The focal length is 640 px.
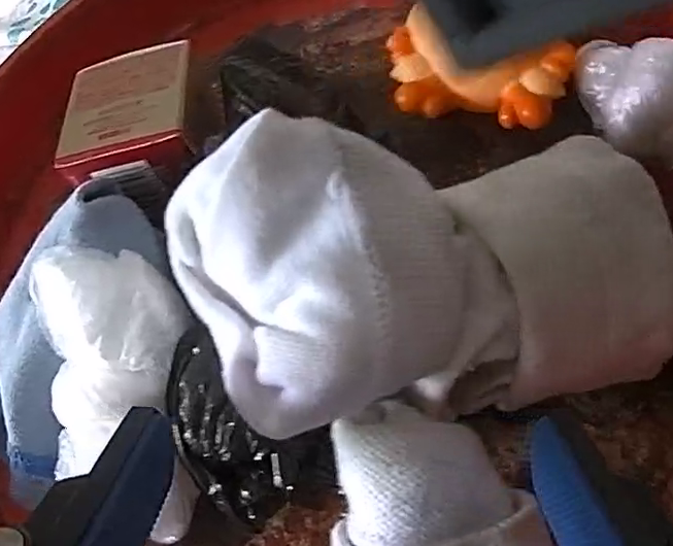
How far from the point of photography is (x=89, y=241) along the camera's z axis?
16.4 cm

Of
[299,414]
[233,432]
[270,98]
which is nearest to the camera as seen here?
[299,414]

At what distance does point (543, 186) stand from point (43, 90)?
205mm

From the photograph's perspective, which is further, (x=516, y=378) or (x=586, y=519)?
(x=516, y=378)

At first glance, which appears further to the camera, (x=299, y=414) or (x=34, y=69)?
(x=34, y=69)

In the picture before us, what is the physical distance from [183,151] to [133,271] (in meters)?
0.049

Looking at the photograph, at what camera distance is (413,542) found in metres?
0.118

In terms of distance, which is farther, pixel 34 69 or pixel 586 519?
pixel 34 69

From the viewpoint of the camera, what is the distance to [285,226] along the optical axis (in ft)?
0.381

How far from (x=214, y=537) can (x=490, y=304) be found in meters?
0.103

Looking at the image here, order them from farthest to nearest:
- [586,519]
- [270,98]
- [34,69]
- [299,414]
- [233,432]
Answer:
1. [34,69]
2. [270,98]
3. [233,432]
4. [299,414]
5. [586,519]

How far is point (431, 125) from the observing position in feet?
0.696

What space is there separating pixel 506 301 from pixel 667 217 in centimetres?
5.6

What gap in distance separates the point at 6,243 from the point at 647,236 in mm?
227

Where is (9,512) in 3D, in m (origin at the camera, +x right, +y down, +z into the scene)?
(-0.109, 0.081, 0.181)

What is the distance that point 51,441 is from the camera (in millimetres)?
163

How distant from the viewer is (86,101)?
190 millimetres

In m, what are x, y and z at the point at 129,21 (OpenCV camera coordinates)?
(-0.090, -0.108, 0.248)

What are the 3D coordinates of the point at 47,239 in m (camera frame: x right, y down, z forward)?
(-0.084, -0.009, 0.170)

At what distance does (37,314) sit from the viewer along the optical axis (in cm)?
16.7

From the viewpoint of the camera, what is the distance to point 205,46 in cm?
25.5

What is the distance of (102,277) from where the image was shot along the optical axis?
145mm

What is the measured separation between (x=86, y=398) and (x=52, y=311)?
2.3 centimetres
